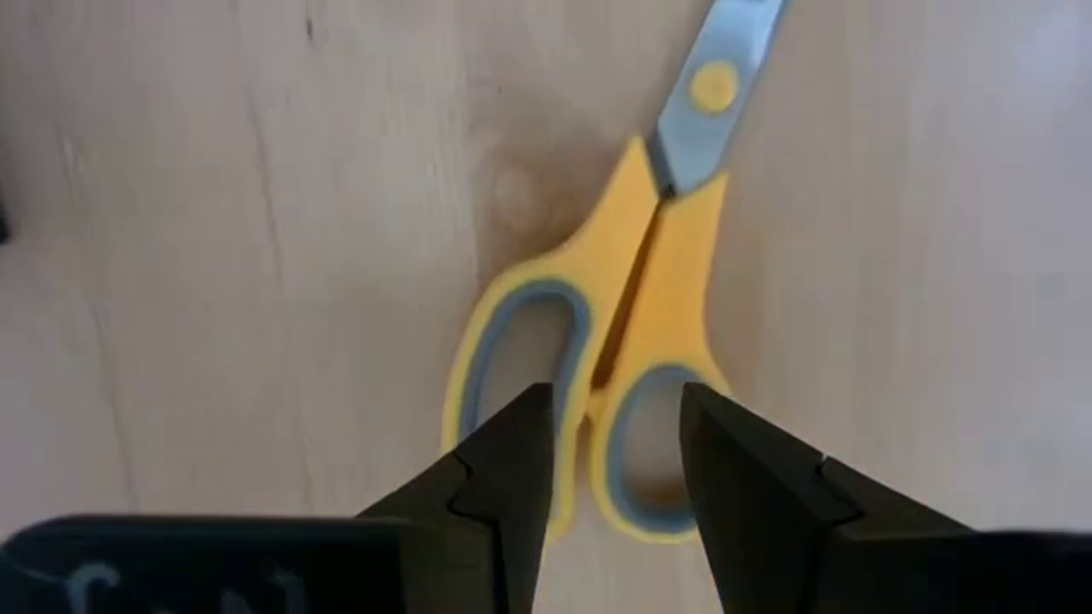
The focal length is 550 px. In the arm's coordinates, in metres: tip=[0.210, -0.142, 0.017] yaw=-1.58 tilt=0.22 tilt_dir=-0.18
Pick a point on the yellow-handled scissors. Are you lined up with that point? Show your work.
Yellow-handled scissors: pixel (599, 384)
Where the gripper would land: (594, 391)
Gap right in the image ≈ 0.002 m
Gap up in the image ≈ 0.001 m
Image right, in the arm's axes = (cos(yaw), sin(yaw)) = (cos(-1.58), sin(-1.58)) = (-0.009, -1.000)
Image up, in the arm's axes = (-sin(yaw), cos(yaw)) = (1.000, -0.009)
Move = gap right · image right + gap up · image up = 0.002 · (-0.009, -1.000) + 0.001 · (1.000, -0.009) = (0.001, -0.002) m
Target = tip + move = (0.210, -0.142) + (0.001, -0.002) = (0.211, -0.144) m
Length of the move = √(0.001² + (-0.002)²) = 0.002 m
Lined up (within 0.02 m)? 0.002 < 0.02, so yes
